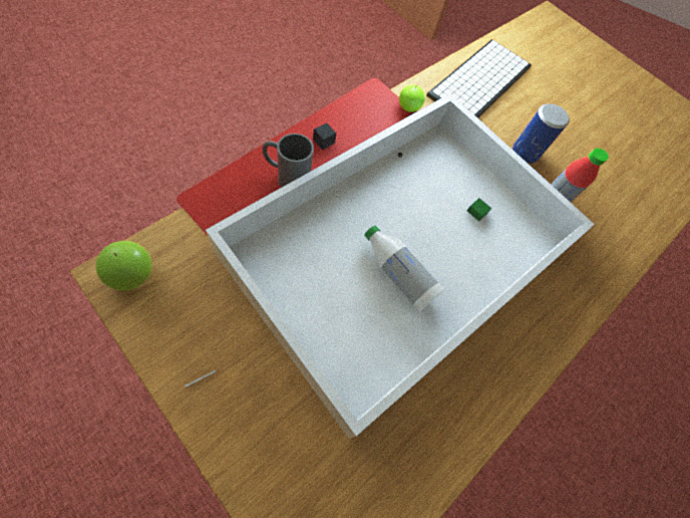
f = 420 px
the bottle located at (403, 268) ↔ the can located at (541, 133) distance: 17.2 in
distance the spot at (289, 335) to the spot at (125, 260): 11.2 in
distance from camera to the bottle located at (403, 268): 29.1 in
